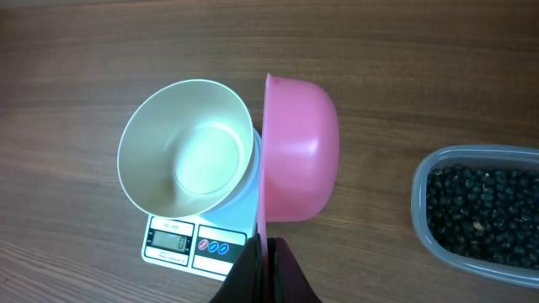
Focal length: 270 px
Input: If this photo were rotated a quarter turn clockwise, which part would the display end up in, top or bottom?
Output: Top
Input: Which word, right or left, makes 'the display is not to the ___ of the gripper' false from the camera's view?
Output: Left
